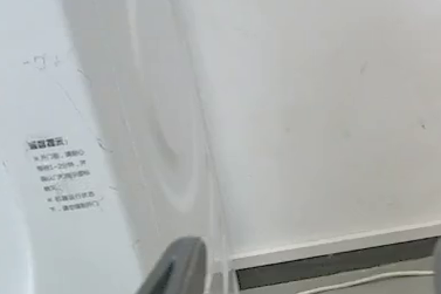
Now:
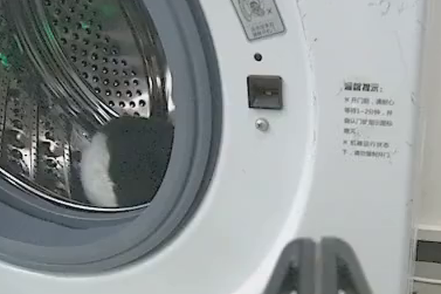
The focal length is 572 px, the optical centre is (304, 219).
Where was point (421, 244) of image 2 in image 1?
[243, 273]
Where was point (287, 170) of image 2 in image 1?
[9, 240]
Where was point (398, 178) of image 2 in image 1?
[115, 223]
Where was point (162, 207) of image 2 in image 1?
out of view
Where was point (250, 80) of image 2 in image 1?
out of view
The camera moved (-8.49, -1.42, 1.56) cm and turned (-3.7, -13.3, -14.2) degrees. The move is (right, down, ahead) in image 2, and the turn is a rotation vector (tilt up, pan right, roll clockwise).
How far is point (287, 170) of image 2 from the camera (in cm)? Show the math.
Match in image 1: (9, 240)
Lens distortion: small
Corrected for the turn = (9, 240) rotated by (3.7, 13.3, 14.2) degrees = (168, 151)
Disparity in x = 168 - 287 = -119 px
Pixels from centre = 168 - 304 = -136 px
Depth = (focal length * move right - pixels from centre * move ahead) / disparity = (572 * (-8.49) - (-136) * 1.56) / (-119) = (-4856.28 - (-212.16)) / (-119) = -4644.12 / (-119) = 39.0 cm
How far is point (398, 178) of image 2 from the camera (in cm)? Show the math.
Match in image 1: (115, 223)
Lens distortion: small
Corrected for the turn = (115, 223) rotated by (3.7, 13.3, 14.2) degrees = (261, 158)
Disparity in x = 261 - 398 = -137 px
Pixels from centre = 261 - 304 = -43 px
Depth = (focal length * move right - pixels from centre * move ahead) / disparity = (572 * (-8.49) - (-43) * 1.56) / (-137) = (-4856.28 - (-67.08)) / (-137) = -4789.2 / (-137) = 35.0 cm
